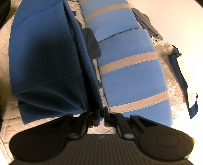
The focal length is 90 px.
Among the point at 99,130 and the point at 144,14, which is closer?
the point at 99,130

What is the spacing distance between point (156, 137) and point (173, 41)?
788mm

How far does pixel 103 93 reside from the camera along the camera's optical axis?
50.4 cm

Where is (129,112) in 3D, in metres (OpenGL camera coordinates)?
(0.141, -0.127, -0.435)

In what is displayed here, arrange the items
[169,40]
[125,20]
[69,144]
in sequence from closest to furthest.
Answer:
[69,144]
[125,20]
[169,40]

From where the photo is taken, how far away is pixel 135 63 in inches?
16.60

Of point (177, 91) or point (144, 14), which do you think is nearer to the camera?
point (177, 91)

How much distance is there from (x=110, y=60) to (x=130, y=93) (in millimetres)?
186

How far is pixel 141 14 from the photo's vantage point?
0.500 metres

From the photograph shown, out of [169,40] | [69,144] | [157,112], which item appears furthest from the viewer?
[169,40]

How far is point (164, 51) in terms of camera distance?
1.429 feet

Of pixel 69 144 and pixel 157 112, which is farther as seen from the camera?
pixel 157 112

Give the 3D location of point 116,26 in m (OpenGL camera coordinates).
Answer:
(0.090, 0.344, -0.465)

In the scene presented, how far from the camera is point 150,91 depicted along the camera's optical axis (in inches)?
15.71

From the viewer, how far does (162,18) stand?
505 millimetres

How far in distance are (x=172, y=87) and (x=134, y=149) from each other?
556mm

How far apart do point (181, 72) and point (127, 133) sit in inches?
20.11

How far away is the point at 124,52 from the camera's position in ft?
1.446

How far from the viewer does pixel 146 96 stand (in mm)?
404

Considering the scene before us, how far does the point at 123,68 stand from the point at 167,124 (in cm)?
37.8

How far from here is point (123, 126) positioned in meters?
0.068

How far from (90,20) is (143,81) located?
0.484m

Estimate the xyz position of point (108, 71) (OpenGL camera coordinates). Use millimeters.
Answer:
(41, 78, -477)
